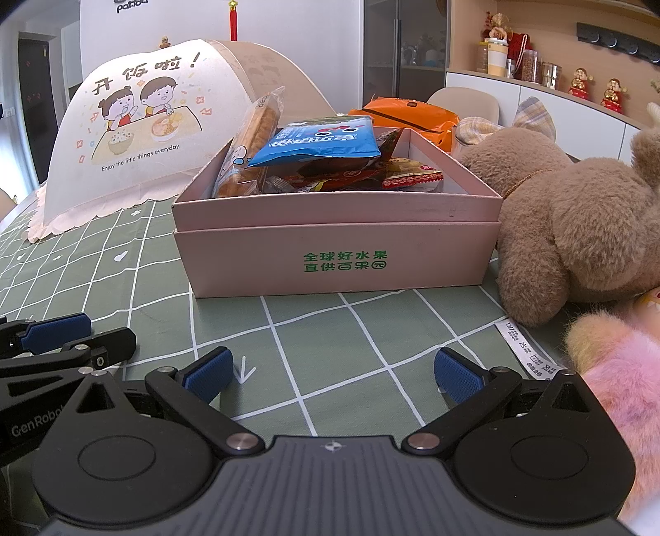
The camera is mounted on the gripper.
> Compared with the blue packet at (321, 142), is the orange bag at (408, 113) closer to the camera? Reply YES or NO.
NO
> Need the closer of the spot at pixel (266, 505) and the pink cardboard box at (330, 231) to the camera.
spot at pixel (266, 505)
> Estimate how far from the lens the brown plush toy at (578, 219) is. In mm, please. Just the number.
114
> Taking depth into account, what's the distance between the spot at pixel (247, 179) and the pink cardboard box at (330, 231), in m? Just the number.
0.078
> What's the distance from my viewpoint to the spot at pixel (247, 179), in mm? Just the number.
199
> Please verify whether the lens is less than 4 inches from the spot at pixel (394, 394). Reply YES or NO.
NO
